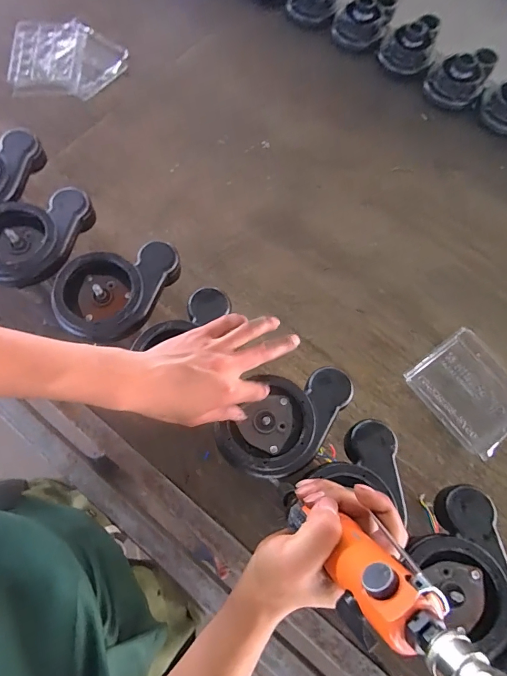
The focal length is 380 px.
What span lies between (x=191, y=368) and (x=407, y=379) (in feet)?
1.395

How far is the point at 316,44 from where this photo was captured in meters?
0.968

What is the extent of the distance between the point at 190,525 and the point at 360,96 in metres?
0.955

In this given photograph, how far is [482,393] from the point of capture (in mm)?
655

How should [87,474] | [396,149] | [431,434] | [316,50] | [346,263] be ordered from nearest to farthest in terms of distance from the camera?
[87,474] < [431,434] < [346,263] < [396,149] < [316,50]

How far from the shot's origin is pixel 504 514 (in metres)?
0.583

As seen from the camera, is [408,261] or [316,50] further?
[316,50]

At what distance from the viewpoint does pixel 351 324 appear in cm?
69.3

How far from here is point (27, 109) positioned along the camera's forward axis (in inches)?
33.24

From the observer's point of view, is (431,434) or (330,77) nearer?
(431,434)

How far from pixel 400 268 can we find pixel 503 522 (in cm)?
46.6

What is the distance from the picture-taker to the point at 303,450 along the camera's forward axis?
0.418m

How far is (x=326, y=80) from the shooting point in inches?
36.42

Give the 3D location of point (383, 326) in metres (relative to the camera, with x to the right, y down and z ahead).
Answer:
(0.233, -0.016, 0.702)

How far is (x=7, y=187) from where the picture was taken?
0.553 meters

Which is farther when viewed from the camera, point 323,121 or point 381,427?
point 323,121

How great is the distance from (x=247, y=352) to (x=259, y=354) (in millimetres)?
13

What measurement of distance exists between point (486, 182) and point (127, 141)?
2.470 feet

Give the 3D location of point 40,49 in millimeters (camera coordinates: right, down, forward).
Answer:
(-453, -604, 873)

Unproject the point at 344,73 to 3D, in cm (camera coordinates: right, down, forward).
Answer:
(20.5, -59.0, 94.8)

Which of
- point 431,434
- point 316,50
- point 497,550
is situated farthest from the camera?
point 316,50

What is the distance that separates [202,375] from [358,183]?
0.627m

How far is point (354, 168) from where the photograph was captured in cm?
83.0
